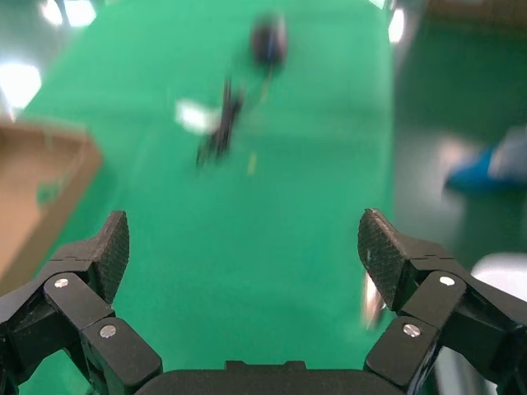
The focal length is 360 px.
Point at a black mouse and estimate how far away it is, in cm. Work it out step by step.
Position in the image: (268, 36)
Edge pixels: (251, 41), (286, 41)
Apparent span = 286 - 251 = 35 px
True span ~ 5.6 cm
Distance = focal length * true span / apparent span = 360 * 5.6 / 35 = 57.6 cm
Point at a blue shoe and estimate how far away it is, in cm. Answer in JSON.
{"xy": [469, 178], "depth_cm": 134.8}
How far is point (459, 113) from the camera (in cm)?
152.9
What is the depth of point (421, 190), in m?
1.366
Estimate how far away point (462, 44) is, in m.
1.755
